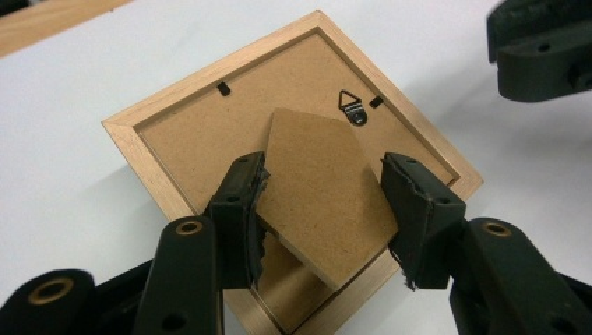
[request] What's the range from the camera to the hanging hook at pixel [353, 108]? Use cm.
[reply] About 14.2 centimeters
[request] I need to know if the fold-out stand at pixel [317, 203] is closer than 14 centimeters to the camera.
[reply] Yes
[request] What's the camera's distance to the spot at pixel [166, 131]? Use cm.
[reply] About 11.7 centimeters
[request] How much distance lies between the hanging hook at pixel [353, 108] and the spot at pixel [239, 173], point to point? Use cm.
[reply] About 7.7 centimeters
